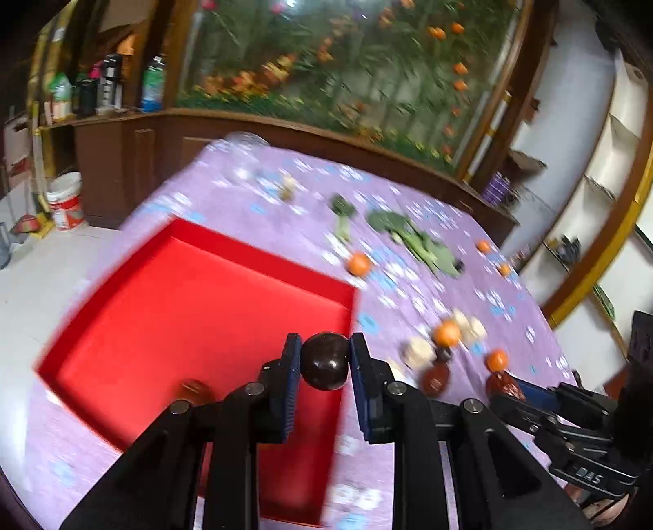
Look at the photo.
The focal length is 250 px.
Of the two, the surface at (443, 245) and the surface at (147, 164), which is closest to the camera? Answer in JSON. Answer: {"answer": "surface at (443, 245)"}
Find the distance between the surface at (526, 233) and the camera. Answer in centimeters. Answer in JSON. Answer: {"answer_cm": 136.0}
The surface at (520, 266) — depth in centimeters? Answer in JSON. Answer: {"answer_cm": 124.2}
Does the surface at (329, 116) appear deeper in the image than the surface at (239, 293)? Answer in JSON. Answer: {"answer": true}
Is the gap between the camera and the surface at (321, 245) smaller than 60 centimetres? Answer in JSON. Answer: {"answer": true}
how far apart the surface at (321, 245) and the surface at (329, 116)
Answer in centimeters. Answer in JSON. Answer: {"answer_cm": 113.4}
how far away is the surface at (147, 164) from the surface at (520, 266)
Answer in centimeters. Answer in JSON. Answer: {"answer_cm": 232.0}
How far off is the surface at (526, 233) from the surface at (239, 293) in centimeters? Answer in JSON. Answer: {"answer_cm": 191.9}
